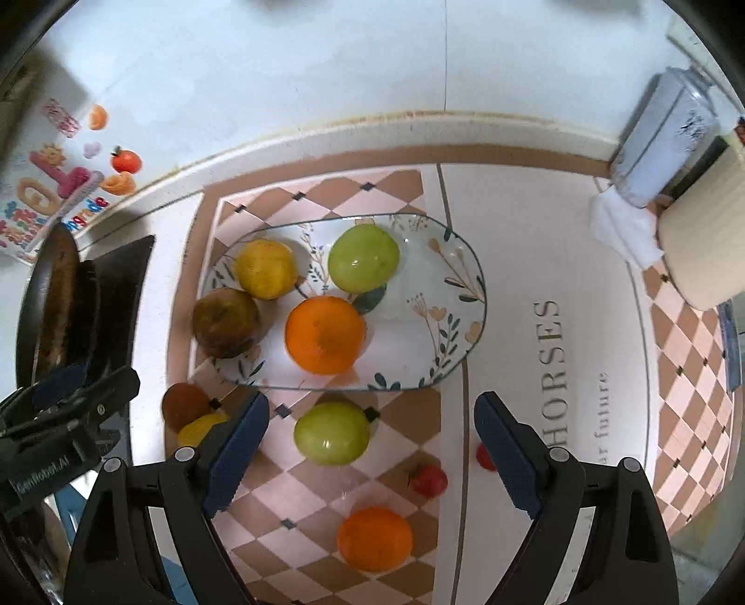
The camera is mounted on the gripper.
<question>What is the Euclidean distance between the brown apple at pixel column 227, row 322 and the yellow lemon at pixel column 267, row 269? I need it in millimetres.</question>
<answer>56mm</answer>
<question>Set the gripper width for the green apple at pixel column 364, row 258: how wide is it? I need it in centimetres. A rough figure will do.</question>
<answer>6cm</answer>
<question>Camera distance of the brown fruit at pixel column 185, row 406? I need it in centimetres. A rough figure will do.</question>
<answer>22cm</answer>
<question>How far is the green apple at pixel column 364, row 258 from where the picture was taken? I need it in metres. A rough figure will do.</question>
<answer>0.22m</answer>
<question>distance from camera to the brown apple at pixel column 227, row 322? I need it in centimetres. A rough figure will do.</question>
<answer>22cm</answer>
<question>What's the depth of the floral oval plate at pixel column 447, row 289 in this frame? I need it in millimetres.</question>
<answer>248mm</answer>
